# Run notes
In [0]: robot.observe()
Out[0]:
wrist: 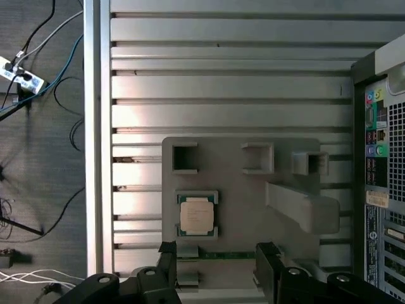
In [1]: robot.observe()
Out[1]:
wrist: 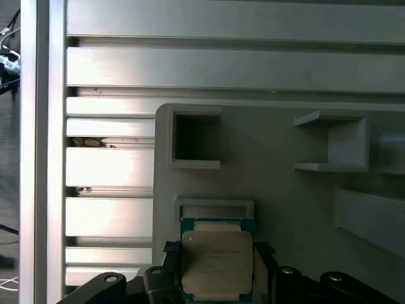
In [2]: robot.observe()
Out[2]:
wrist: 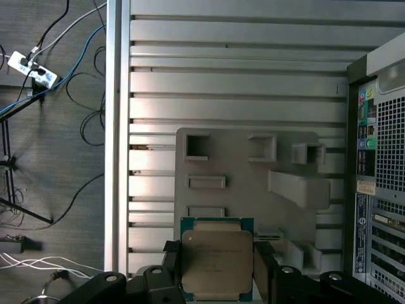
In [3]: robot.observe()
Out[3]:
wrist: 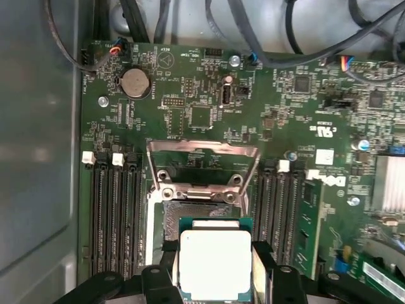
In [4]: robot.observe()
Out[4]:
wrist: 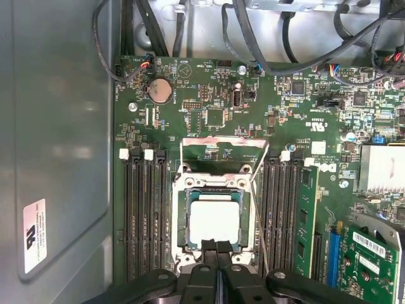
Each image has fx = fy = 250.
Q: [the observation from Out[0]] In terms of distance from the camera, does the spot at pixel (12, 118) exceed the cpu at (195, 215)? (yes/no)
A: Yes.
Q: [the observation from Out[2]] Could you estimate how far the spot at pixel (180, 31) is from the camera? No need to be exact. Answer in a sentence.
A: Relative to the camera, the spot at pixel (180, 31) sits at a depth of 38 cm.
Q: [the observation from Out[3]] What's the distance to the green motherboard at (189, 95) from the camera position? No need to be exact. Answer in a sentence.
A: The green motherboard at (189, 95) is at a depth of 19 cm.
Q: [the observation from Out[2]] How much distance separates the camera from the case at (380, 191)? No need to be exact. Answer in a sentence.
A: The image puts the case at (380, 191) at a depth of 32 cm.
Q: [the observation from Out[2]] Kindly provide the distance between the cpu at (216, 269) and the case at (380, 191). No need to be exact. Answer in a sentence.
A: As the crow flies, the cpu at (216, 269) to the case at (380, 191) is 28 cm.
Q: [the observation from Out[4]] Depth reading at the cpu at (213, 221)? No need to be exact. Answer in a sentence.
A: The cpu at (213, 221) appears at a camera distance of 22 cm.
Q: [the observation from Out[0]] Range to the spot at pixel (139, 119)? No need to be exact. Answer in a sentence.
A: The spot at pixel (139, 119) lies at roughly 34 cm from the camera.
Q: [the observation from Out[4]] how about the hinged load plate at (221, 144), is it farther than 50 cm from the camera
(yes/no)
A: No.
